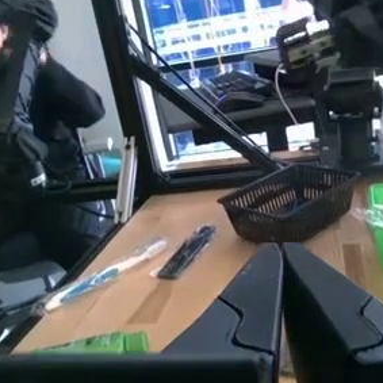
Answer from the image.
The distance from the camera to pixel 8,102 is 81.5 centimetres.
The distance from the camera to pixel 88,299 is 50.0 centimetres.
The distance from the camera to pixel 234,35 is 315.5 centimetres.
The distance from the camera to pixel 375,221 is 36.5 centimetres.
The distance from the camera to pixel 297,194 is 62.8 centimetres.
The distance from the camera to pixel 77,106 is 98.1 centimetres.
